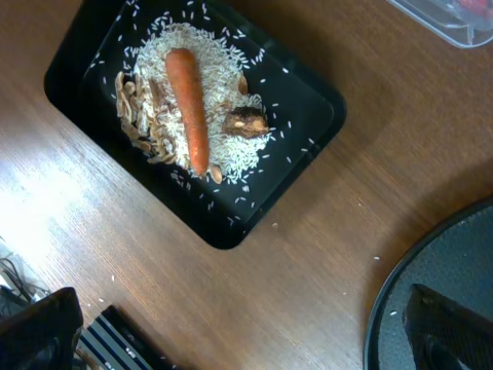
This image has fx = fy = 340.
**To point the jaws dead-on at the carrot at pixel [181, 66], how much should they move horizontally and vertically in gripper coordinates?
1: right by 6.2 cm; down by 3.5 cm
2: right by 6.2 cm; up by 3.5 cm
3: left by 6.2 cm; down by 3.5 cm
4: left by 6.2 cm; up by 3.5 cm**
4

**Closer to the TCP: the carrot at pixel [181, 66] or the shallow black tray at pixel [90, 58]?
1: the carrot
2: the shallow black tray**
1

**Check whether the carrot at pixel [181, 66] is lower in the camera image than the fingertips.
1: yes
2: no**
2

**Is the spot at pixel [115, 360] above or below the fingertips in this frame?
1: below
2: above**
1

